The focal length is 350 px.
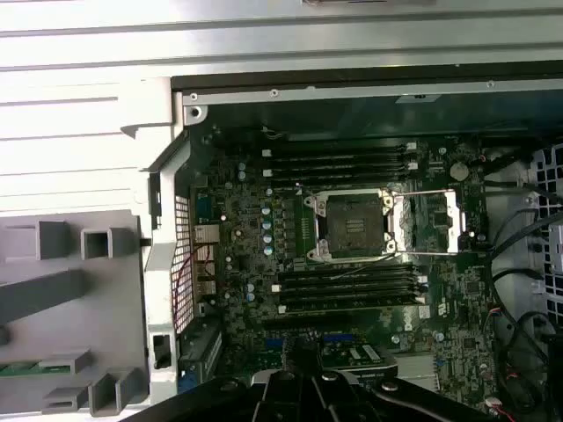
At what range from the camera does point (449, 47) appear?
389mm

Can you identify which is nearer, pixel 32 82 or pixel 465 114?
pixel 465 114

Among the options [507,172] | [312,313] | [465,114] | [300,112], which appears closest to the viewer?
[300,112]

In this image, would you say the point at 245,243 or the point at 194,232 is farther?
the point at 245,243

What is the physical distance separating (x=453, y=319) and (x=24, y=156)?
49.6cm

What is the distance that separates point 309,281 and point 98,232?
0.704 ft

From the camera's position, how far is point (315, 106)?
23.8 centimetres

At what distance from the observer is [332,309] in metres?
0.360

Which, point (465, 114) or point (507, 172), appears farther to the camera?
point (507, 172)

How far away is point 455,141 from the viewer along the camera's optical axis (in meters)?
0.371

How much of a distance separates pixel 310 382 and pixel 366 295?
0.866ft

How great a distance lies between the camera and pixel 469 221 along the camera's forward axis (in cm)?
36.9

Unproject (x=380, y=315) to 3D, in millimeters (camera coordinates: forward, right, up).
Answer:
(363, 104, -104)

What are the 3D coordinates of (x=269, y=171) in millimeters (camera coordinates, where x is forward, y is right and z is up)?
(346, -11, 44)

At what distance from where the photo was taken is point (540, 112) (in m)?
0.285

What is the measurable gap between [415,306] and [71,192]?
390 millimetres

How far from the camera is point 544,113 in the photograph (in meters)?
0.290

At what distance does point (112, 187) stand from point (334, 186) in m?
0.241

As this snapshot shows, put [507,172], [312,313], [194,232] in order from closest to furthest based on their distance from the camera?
[194,232] < [312,313] < [507,172]

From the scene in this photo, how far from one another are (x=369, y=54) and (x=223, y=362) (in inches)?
14.09

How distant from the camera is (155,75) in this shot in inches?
15.10

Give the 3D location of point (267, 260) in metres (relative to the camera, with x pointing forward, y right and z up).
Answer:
(0.362, -0.013, -0.046)

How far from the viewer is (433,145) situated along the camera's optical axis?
0.370 m
